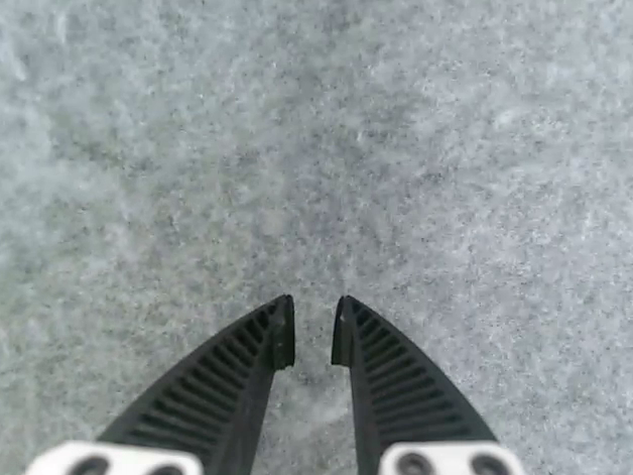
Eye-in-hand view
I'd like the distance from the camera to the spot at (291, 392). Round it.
16 centimetres

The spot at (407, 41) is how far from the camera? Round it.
16 centimetres

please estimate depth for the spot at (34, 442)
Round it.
15 centimetres

